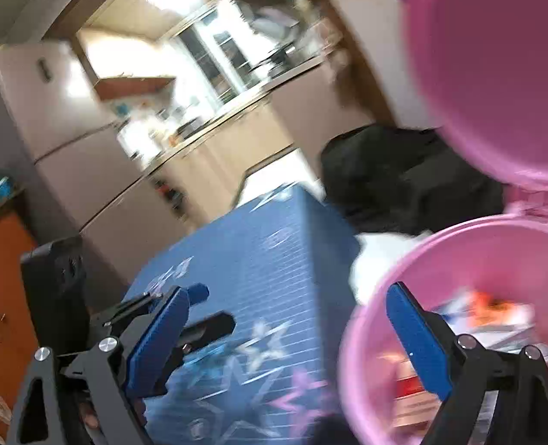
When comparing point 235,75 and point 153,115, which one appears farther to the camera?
point 235,75

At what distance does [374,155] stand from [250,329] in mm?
1011

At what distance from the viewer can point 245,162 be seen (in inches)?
124.25

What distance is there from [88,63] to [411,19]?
2236 mm

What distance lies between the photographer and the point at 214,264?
49.8cm

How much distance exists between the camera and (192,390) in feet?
0.860

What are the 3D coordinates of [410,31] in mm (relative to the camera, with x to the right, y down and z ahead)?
(117, -168, 163)

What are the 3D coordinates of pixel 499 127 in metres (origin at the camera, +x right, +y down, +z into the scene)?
(0.203, -0.086, 0.162)

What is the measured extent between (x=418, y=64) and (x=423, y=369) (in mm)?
241

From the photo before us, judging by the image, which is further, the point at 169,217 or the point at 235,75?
the point at 235,75

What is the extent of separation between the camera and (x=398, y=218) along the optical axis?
1.019 metres

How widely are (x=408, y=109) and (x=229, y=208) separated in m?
1.666

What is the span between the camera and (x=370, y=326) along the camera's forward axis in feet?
0.631

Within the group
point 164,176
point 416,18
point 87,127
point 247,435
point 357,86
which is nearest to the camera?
point 416,18

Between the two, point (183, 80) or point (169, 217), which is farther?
point (183, 80)

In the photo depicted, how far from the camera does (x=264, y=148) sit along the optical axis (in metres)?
3.056

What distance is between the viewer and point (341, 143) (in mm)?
1253

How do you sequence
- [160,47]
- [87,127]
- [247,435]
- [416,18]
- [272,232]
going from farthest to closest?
[160,47], [87,127], [272,232], [247,435], [416,18]

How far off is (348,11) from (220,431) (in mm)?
1492

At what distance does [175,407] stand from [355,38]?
1.442 metres

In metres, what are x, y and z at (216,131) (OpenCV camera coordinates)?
(-0.665, -1.028, 2.834)

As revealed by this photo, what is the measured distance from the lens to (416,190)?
0.865 meters

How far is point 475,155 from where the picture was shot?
19.6 centimetres
